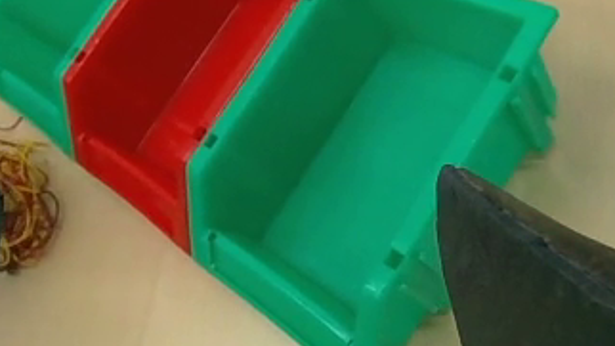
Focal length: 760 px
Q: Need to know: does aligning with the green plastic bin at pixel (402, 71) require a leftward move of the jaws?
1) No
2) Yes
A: 1) No
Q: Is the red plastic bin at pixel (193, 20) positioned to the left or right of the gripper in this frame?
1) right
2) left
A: 2) left
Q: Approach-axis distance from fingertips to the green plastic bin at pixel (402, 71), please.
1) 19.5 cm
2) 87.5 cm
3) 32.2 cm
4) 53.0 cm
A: 1) 19.5 cm
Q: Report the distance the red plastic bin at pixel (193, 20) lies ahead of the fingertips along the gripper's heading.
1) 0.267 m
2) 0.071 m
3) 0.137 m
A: 1) 0.267 m
